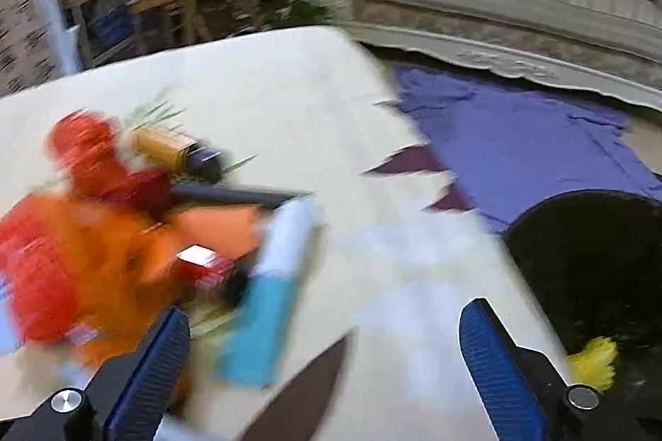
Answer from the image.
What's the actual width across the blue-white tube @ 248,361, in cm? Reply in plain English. The blue-white tube @ 248,361 measures 2 centimeters across.
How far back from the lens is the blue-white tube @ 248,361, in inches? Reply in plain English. The camera sees the blue-white tube @ 248,361 at a depth of 7 inches.
